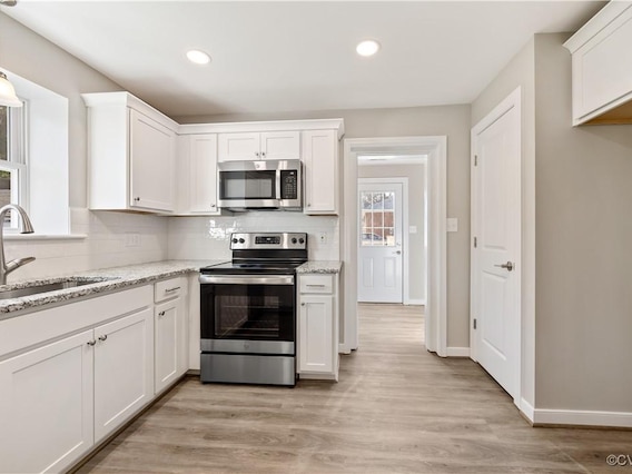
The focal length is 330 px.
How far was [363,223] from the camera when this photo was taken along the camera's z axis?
5.65 metres

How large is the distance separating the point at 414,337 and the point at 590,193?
2327mm

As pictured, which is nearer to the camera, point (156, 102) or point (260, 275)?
point (260, 275)

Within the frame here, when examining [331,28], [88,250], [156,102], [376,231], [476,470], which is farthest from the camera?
[376,231]

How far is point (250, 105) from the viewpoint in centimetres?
315

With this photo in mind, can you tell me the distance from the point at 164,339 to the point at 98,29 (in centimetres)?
204

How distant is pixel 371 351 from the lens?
3.31 meters

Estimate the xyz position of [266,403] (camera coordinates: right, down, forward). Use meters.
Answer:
(-0.35, 1.16, 2.30)

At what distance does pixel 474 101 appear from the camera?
2994 millimetres

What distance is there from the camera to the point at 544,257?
1.99m

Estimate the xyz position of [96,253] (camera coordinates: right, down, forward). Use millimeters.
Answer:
(-1619, 119, 2437)

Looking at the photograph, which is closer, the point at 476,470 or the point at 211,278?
the point at 476,470

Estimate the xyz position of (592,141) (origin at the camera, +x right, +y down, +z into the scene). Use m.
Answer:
(1.67, -0.57, 1.95)

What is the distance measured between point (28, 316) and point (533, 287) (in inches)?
103

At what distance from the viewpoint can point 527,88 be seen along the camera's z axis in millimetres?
2089

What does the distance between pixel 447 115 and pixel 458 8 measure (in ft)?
4.65

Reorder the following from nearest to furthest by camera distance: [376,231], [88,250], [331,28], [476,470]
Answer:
[476,470] → [331,28] → [88,250] → [376,231]

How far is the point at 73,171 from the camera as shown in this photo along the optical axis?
2291 millimetres

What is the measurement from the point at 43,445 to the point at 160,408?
2.86ft

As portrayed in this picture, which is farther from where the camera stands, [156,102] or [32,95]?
[156,102]

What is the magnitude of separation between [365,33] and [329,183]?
119cm

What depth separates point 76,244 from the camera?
2.27 meters

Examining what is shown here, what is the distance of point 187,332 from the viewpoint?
2.67 m
